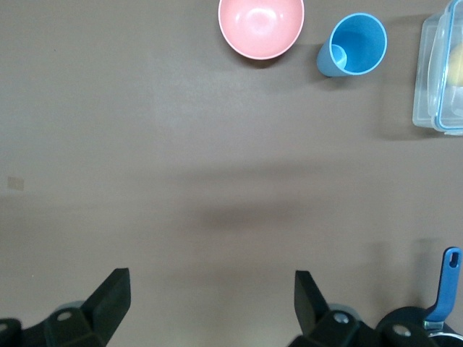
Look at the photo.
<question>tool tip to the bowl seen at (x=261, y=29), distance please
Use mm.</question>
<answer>Around 440 mm to the bowl seen at (x=261, y=29).</answer>
